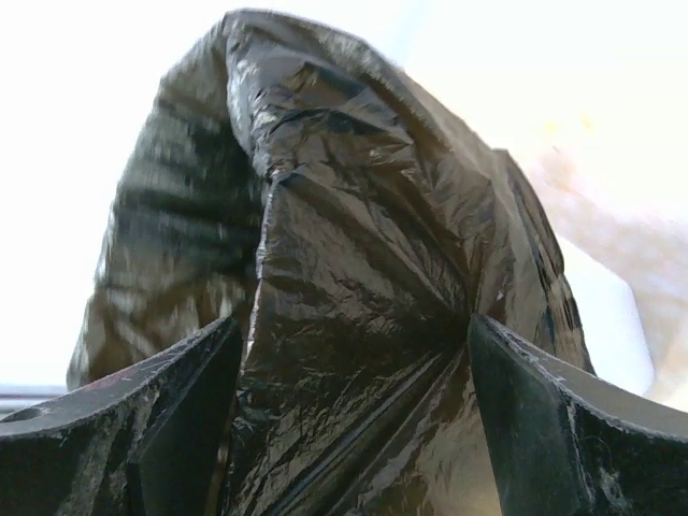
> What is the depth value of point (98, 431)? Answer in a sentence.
I'd estimate 70 mm.
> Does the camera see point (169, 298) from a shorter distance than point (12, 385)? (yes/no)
yes
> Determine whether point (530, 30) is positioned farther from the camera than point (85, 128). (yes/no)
no
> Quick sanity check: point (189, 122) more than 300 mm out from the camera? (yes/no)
no
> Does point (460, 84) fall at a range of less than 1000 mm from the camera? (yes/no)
yes
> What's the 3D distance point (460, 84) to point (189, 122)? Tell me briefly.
About 361 mm.
